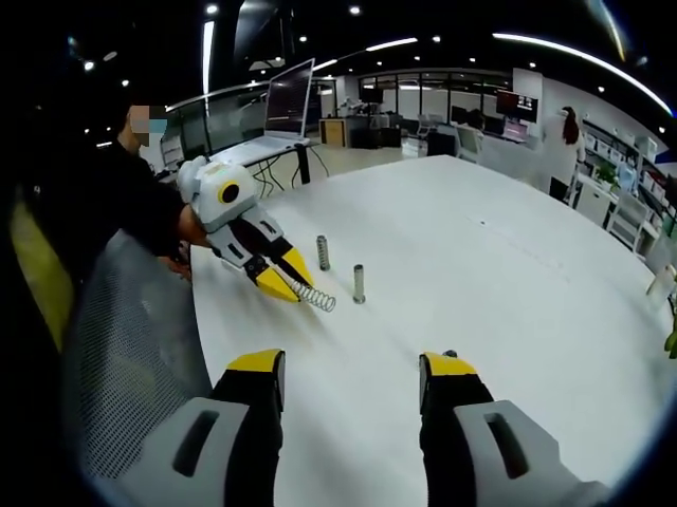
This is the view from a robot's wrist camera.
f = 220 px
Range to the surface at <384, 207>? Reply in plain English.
In this image, the depth of the surface at <384, 207> is roughly 52.0 cm.

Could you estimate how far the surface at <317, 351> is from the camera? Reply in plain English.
The surface at <317, 351> has a depth from the camera of 24.2 cm.

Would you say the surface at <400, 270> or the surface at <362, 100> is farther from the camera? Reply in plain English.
Of the surface at <400, 270> and the surface at <362, 100>, the camera is farther from the surface at <362, 100>.

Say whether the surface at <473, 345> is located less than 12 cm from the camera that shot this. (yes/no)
No.

